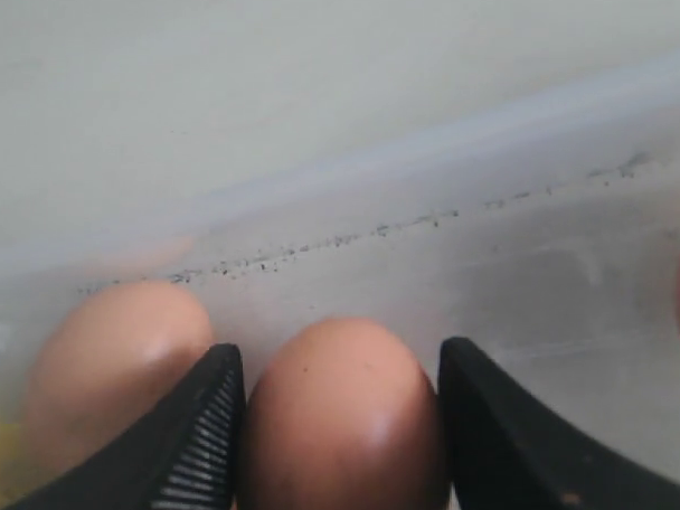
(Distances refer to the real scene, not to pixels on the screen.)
Pixel (602, 238) lies at a distance from pixel (152, 294) of about 113 mm.
Of pixel (202, 91) and pixel (602, 238), the camera is farther from pixel (202, 91).
Pixel (528, 443) is at a depth of 78 mm.
Pixel (152, 294) appears at a camera distance of 139 mm.
Between pixel (69, 499) and pixel (598, 336), the one lying at greater depth is pixel (598, 336).
The camera sees pixel (332, 466) at a depth of 91 mm.
